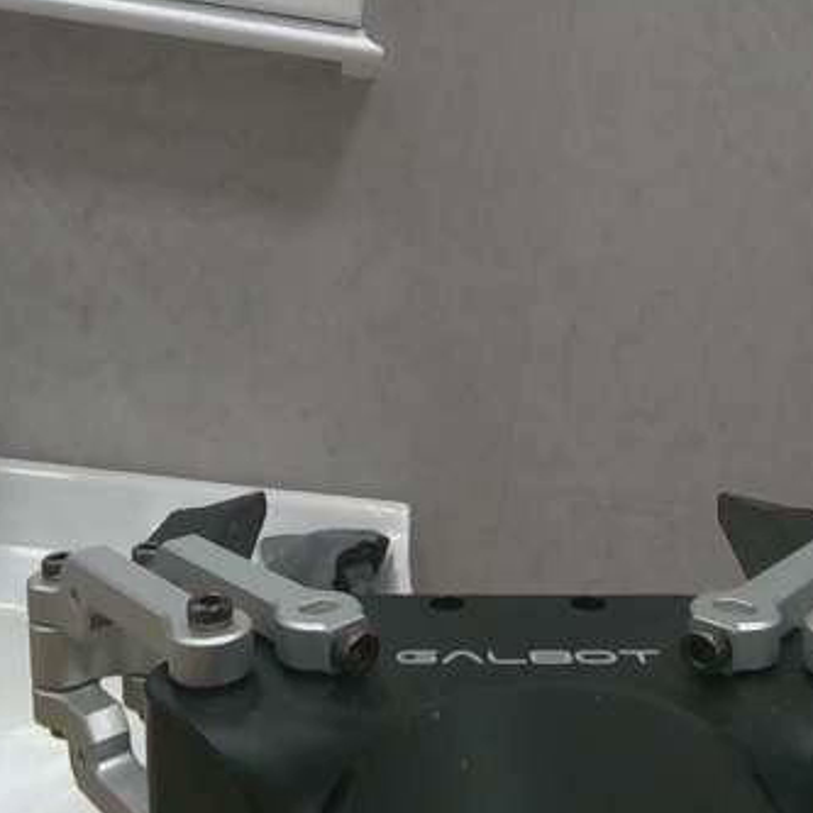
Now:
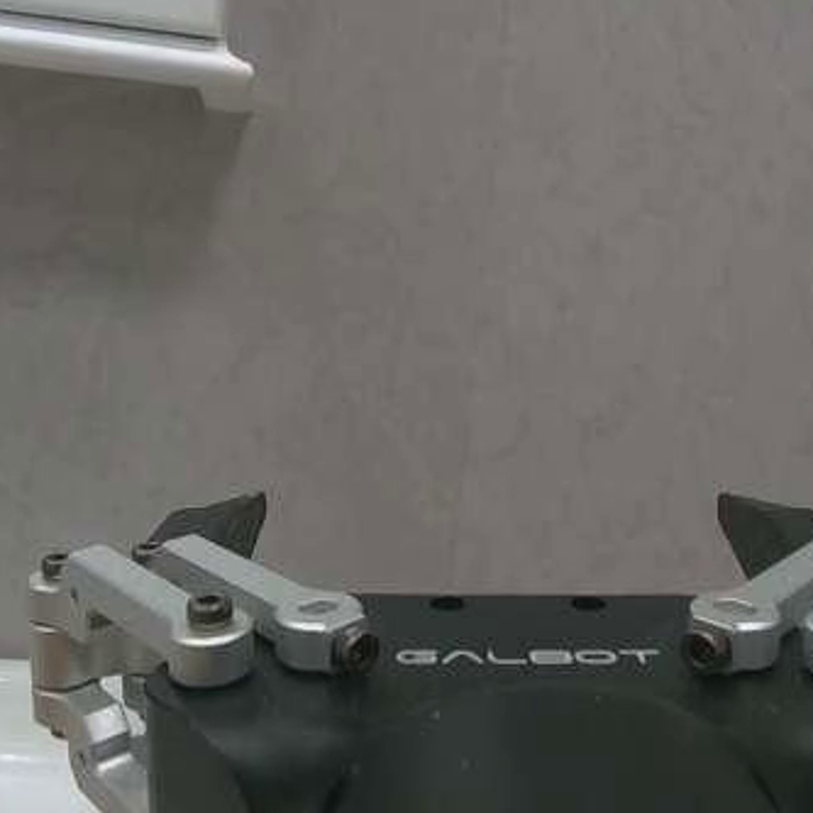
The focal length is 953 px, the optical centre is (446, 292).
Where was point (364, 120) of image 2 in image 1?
[460, 87]
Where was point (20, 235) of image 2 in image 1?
[200, 165]
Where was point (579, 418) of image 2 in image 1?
[617, 328]
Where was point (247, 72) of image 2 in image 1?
[379, 52]
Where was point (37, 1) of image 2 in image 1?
out of view
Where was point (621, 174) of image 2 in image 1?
[660, 136]
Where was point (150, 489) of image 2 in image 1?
[286, 361]
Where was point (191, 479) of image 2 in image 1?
[317, 356]
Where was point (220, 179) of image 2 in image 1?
[349, 129]
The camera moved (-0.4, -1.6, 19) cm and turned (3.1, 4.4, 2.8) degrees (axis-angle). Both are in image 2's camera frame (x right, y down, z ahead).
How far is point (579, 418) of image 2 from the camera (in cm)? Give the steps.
In image 1: (617, 328)
Lens distortion: small
With the camera's turn undone = (617, 328) rotated by (-3.1, -4.4, -2.8) degrees = (546, 373)
Shift in y = 373 − 418 = -45 px
Pixels from centre = 373 − 292 = 81 px
Depth = (focal length × move down − pixels from centre × move ahead) ÷ shift = (953 × (-1.6) − 81 × 19) ÷ (-45) = (-1524.8 − 1539) ÷ (-45) = -3063.8 ÷ (-45) = 68.1 cm
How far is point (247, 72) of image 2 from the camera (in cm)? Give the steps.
In image 1: (379, 52)
Lens distortion: small
With the camera's turn undone = (379, 52) rotated by (-3.1, -4.4, -2.8) degrees = (296, 110)
Shift in x = 296 − 247 = 49 px
Pixels from centre = 296 − 446 = -150 px
Depth = (focal length × move right − pixels from centre × move ahead) ÷ shift = (953 × (-0.4) − (-150) × 19) ÷ 49 = (-381.2 − (-2850)) ÷ 49 = 2468.8 ÷ 49 = 50.4 cm
